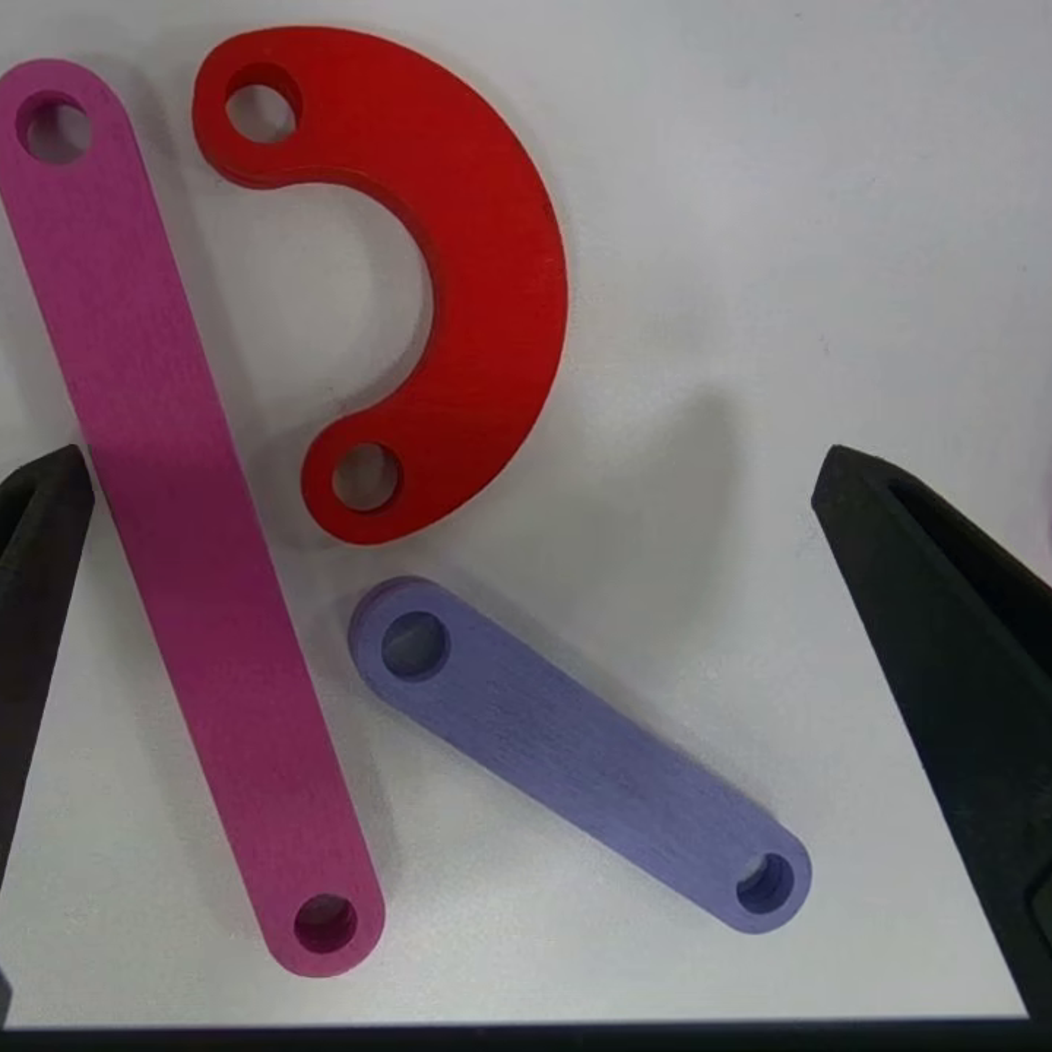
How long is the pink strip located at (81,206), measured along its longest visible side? roughly 12.7 centimetres
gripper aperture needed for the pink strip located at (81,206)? roughly 1.7 centimetres
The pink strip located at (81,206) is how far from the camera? roughly 11.7 centimetres
